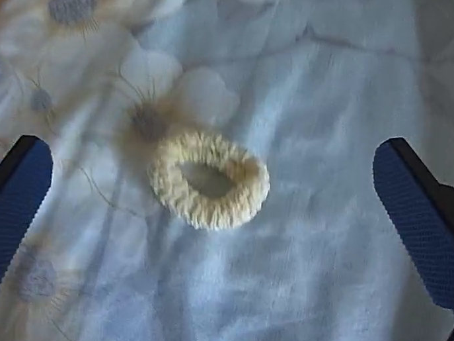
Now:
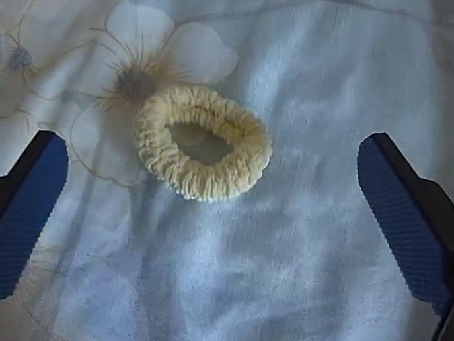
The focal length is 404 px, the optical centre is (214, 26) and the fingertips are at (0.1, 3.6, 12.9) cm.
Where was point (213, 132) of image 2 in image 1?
[218, 170]
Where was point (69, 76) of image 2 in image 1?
[88, 119]
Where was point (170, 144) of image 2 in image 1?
[180, 181]
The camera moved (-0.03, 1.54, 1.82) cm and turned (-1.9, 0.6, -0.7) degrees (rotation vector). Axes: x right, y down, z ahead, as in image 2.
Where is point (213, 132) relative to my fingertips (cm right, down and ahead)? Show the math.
In image 1: (218, 170)
Lens distortion: too large to triangulate
Depth by eye ≈ 14.4 cm
Right of the camera = (x - centre x) × depth / focal length = (213 - 214) × 14.4 / 404 = 0.0 cm
Down from the camera = (y - centre y) × depth / focal length = (132 - 26) × 14.4 / 404 = 3.8 cm
Offset = (right, down, depth) - fingertips = (0.0, 3.8, 14.4) - (0.1, 3.6, 12.9) = (-0.1, 0.2, 1.5) cm
Between the fingers? maybe
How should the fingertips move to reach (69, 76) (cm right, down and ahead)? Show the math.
In image 1: (88, 119)
Lens distortion: too large to triangulate
Depth by eye ≈ 16.7 cm
Right of the camera ≈ -6.3 cm
Down from the camera ≈ 2.2 cm
Offset = (right, down, depth) - fingertips = (-6.3, 2.2, 16.7) - (0.1, 3.6, 12.9) = (-6.4, -1.4, 3.8) cm
Between the fingers? no
